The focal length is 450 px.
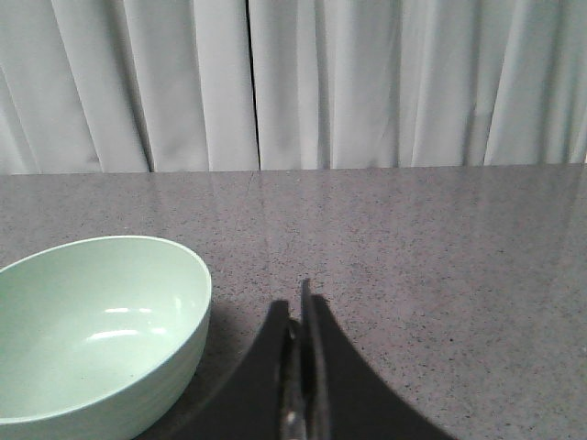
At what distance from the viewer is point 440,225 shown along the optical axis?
61.2 cm

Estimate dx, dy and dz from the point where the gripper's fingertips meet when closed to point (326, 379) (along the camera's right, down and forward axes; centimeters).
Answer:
(0.3, -0.3, -4.0)

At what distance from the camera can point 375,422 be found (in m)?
0.06

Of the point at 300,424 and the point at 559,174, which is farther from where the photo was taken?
the point at 559,174

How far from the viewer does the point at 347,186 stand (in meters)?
0.73

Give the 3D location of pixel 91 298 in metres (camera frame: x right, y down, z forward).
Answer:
(-0.188, 0.084, 0.428)

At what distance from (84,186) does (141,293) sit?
415 mm

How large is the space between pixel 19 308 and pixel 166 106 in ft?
1.48

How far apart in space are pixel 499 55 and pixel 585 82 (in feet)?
0.48

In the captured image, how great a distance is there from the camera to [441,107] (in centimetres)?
73.7

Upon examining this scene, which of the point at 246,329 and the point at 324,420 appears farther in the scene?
the point at 246,329

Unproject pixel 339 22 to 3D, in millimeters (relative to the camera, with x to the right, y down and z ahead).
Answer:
(74, -281, 682)

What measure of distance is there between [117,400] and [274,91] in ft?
1.86

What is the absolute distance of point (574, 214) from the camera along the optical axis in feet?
2.03

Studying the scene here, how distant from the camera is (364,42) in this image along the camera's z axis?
2.280 ft

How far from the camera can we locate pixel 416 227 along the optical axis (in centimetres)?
60.7

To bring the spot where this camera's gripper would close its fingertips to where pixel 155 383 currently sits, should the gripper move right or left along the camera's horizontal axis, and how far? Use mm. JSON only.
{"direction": "left", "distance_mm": 88}

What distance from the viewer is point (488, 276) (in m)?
0.51

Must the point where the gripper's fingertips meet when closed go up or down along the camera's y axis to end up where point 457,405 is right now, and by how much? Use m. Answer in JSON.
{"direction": "down", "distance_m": 0.123}

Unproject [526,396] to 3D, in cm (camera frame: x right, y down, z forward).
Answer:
(18.9, 15.0, 36.4)

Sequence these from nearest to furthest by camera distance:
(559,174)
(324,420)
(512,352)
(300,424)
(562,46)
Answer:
(324,420) < (300,424) < (512,352) < (562,46) < (559,174)

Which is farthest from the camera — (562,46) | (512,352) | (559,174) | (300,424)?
(559,174)

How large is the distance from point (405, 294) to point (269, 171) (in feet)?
1.27

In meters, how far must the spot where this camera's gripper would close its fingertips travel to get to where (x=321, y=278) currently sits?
0.40

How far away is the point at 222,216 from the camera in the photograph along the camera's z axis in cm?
65.6

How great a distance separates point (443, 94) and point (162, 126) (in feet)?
1.54

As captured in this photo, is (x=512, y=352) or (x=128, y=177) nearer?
(x=512, y=352)
